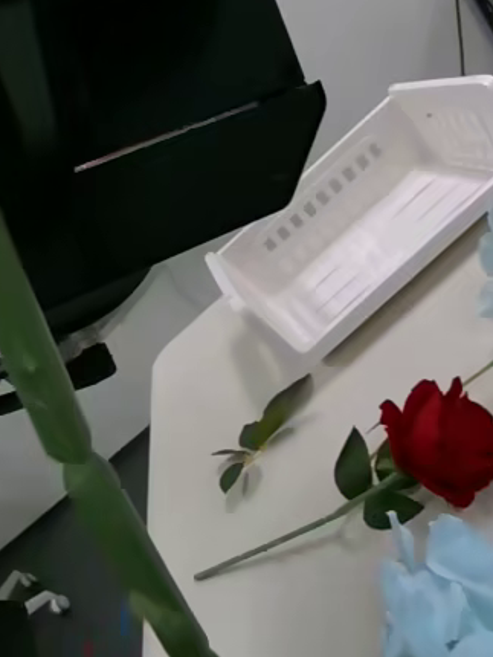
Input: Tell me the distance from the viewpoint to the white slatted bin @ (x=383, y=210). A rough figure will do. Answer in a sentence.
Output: The z-distance from the camera to the white slatted bin @ (x=383, y=210) is 82 cm.
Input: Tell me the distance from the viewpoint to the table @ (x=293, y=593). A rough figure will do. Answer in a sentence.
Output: The z-distance from the camera to the table @ (x=293, y=593) is 46 cm.
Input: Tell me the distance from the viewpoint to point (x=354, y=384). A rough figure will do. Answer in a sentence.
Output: The z-distance from the camera to point (x=354, y=384) is 60 cm.
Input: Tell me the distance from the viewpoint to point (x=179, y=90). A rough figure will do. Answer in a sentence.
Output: The z-distance from the camera to point (x=179, y=90) is 11 cm.
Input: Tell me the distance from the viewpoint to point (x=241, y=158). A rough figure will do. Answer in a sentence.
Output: The z-distance from the camera to point (x=241, y=158) is 11 cm.
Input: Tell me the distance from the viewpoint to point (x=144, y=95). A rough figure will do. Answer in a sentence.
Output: The z-distance from the camera to point (x=144, y=95) is 11 cm.
